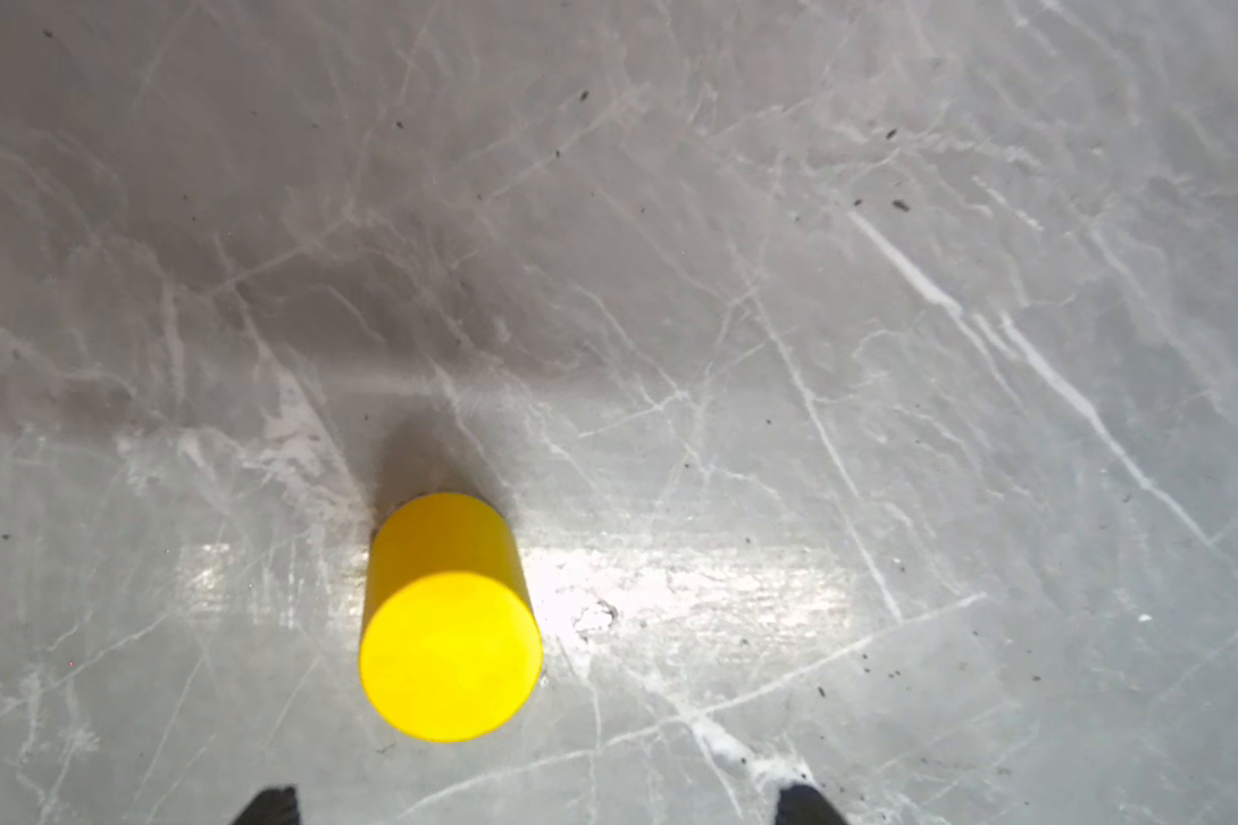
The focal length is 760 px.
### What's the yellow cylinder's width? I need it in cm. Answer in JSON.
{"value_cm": 2.8}

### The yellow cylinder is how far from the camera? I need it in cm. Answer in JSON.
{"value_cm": 12.2}

